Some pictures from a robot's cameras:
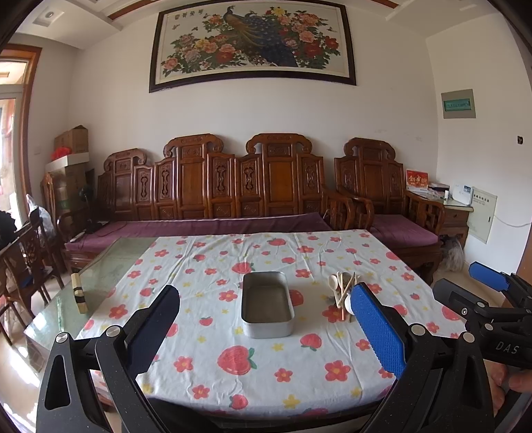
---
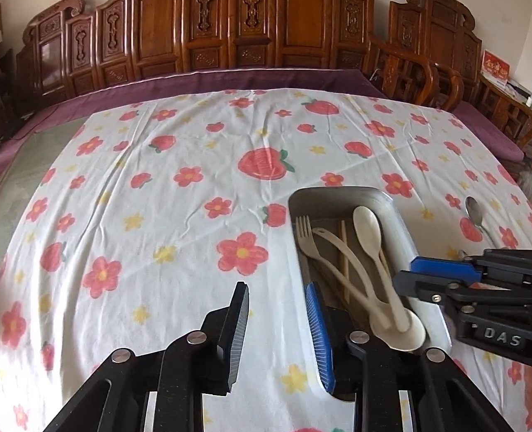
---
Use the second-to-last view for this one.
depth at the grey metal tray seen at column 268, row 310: 0.52 m
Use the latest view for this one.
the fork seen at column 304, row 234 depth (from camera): 0.27 m
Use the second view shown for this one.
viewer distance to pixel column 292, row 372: 0.19 m
